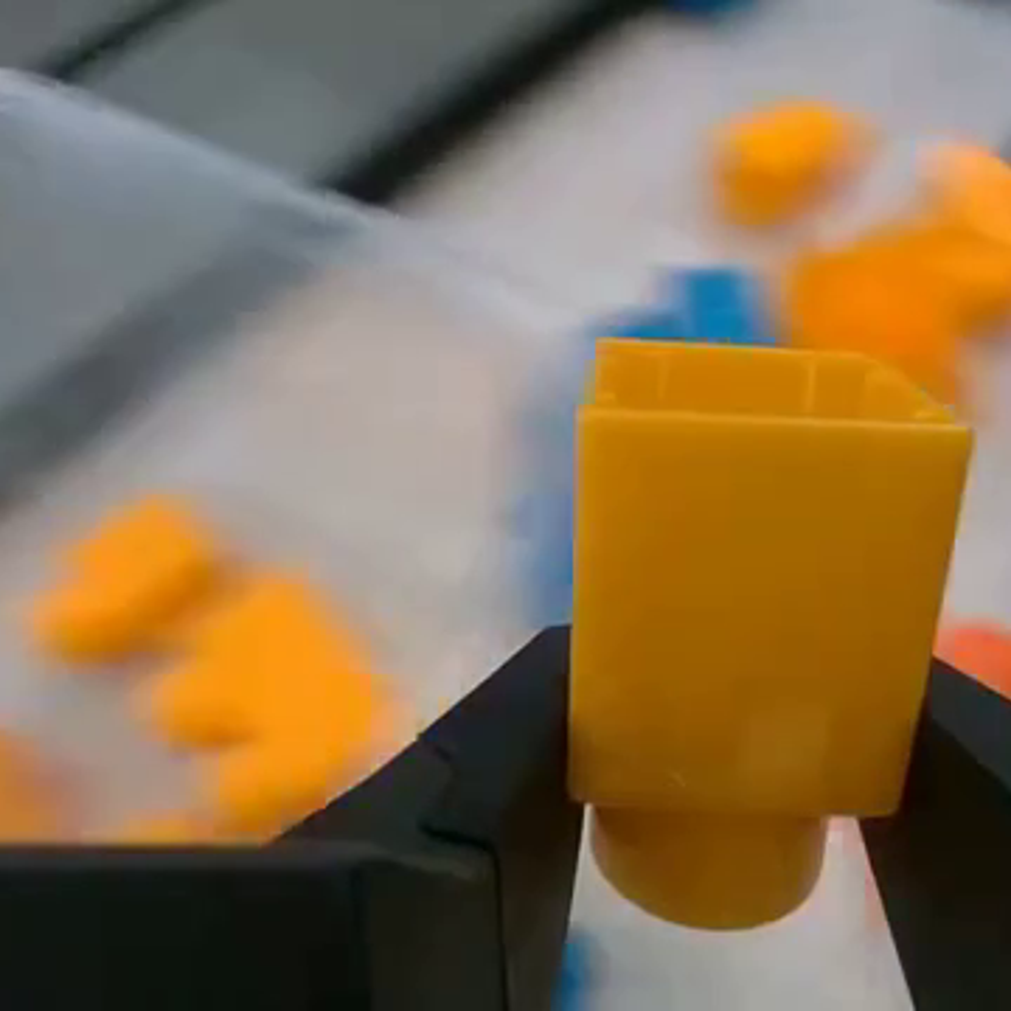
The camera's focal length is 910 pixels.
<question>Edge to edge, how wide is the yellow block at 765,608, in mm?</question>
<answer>I'd say 31 millimetres.</answer>
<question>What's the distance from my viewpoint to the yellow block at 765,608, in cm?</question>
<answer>Close to 7.7 centimetres.</answer>
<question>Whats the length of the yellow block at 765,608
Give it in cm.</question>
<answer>Looks like 6.1 centimetres.</answer>
